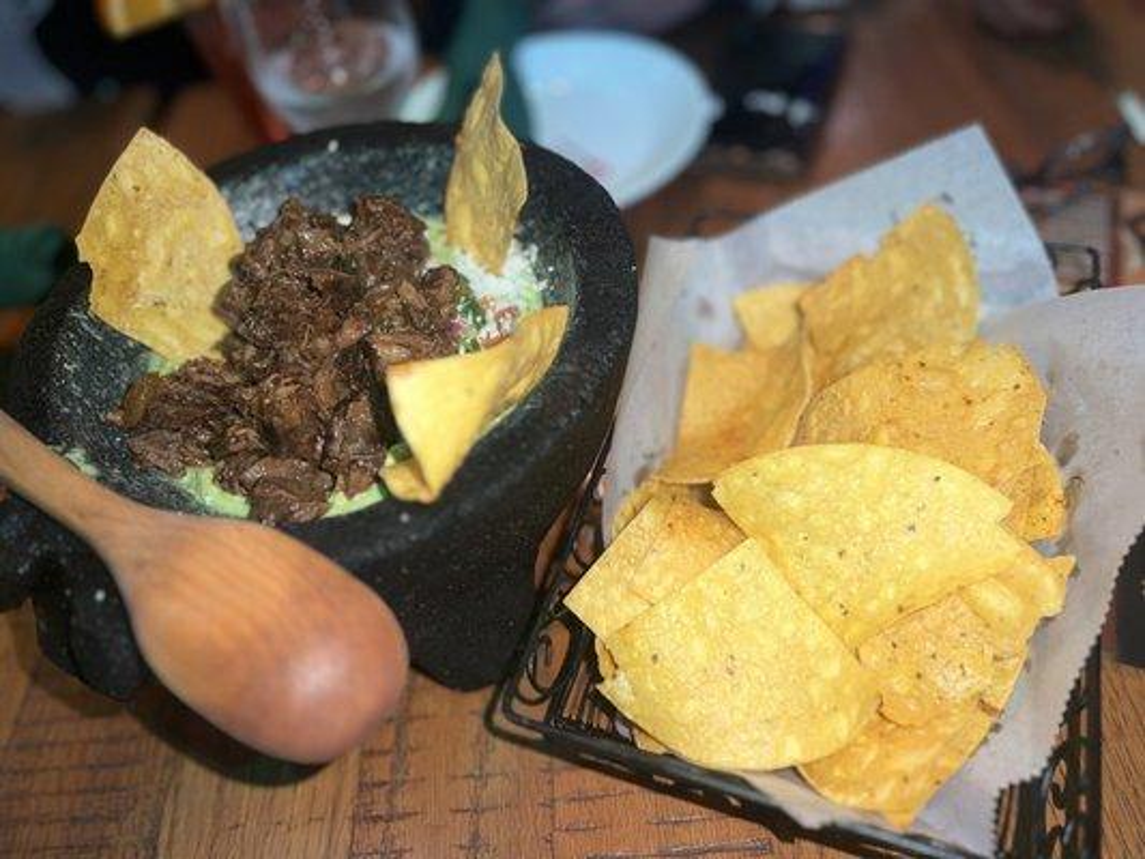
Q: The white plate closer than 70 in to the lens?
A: Yes
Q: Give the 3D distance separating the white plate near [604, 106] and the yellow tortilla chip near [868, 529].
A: Estimated: 16.4 in.
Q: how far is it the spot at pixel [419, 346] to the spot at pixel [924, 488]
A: Roughly 6.5 in.
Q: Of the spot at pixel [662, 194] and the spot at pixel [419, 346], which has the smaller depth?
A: It looks like the spot at pixel [419, 346] is nearer.
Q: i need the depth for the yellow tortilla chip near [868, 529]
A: The yellow tortilla chip near [868, 529] sits about 20.9 in away.
